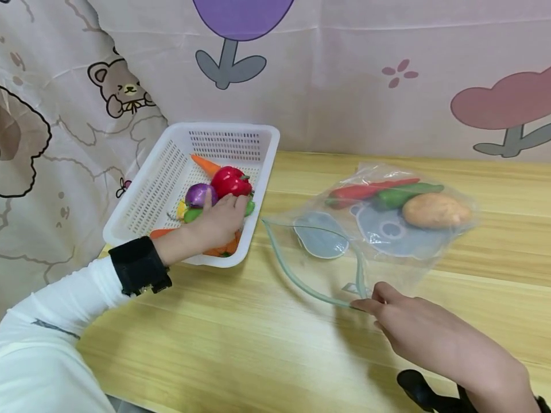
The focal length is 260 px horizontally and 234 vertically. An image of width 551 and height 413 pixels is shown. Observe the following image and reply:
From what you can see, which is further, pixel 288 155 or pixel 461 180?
pixel 288 155

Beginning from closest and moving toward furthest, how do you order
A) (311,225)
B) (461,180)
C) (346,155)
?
(311,225), (461,180), (346,155)

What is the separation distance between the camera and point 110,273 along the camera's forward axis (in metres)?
0.27

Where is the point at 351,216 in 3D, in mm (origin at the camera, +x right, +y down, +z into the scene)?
(144, 22, 537)

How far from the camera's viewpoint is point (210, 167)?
59.0 centimetres

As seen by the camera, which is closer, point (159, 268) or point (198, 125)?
point (159, 268)

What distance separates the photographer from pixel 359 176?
1.830 ft

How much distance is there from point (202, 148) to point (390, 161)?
16.60 inches

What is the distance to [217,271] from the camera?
488 mm

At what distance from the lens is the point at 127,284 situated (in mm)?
286

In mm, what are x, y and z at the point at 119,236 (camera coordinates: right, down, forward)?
(-286, 61, 447)

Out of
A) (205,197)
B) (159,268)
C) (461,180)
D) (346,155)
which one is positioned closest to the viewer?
(159,268)

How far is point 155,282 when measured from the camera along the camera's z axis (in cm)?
31.5

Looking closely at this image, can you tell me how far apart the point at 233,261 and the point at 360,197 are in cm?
27.5

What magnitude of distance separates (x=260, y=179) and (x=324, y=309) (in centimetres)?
26.6

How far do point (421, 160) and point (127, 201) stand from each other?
61.9 cm

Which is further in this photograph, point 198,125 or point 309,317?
point 198,125

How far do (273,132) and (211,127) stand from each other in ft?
0.49

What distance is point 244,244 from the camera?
41.1 cm

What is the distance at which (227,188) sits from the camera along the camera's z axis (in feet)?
1.60

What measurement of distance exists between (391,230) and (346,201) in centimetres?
9.9

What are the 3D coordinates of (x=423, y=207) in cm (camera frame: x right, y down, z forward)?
(24.9, 0.1, 49.3)

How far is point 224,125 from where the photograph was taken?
58.2 centimetres
